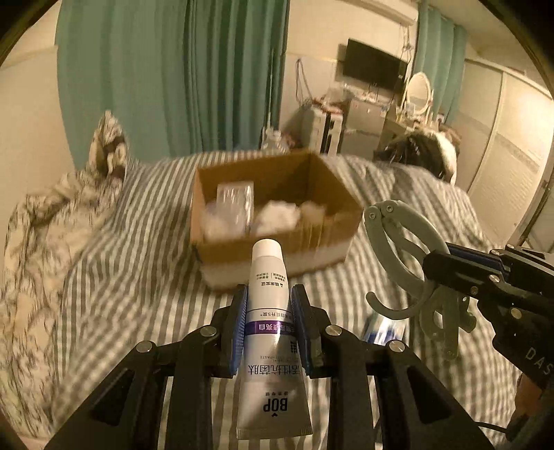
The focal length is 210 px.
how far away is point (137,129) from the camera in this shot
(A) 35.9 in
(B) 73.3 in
(A)
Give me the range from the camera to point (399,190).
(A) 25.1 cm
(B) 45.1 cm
(B)
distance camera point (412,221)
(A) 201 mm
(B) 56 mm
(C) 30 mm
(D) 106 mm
(D)
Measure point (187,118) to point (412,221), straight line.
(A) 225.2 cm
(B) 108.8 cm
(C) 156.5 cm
(A)
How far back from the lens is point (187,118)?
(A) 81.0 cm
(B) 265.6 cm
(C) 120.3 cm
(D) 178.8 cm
(D)
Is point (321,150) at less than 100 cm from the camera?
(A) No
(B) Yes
(A)
